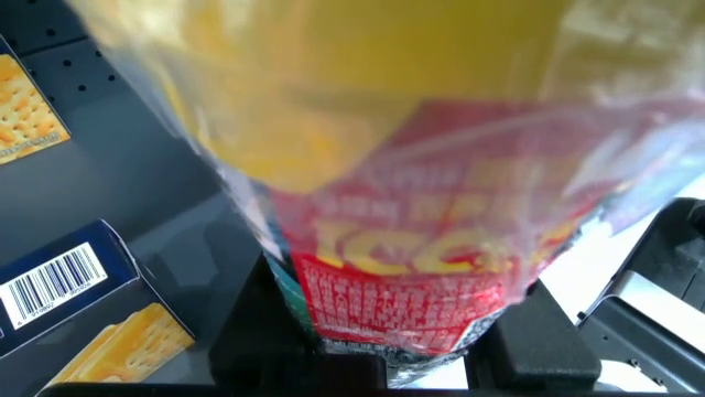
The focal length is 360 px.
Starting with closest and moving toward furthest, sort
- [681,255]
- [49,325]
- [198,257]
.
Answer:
[49,325] → [198,257] → [681,255]

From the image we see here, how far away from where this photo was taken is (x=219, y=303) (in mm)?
234

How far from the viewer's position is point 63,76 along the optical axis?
0.291 metres

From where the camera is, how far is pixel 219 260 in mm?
250

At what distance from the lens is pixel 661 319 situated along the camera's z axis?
393 millimetres

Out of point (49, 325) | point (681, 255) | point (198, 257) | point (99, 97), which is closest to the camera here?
point (49, 325)

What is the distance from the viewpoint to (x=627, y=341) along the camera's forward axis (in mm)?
398

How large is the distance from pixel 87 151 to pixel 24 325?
0.211 m

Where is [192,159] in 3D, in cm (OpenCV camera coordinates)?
(-13.2, -3.6, 29.7)

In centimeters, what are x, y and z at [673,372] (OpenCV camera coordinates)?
(33.3, 17.6, 37.1)

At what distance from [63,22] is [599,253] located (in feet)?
2.096

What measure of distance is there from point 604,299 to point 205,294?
0.442 metres

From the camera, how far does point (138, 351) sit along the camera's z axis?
6.86 inches

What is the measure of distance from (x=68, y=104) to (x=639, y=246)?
2.188 feet

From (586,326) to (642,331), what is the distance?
5.4 cm

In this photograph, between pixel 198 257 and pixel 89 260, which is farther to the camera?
pixel 198 257

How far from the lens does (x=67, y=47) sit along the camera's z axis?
0.281 metres

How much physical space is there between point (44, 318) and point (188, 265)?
0.122 metres

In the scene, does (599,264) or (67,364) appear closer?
(67,364)

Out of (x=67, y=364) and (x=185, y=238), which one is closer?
(x=67, y=364)

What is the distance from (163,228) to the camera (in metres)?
0.259

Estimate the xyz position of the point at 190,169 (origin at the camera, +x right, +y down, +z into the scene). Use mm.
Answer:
(-131, -27, 291)

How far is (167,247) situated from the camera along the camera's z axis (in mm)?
251
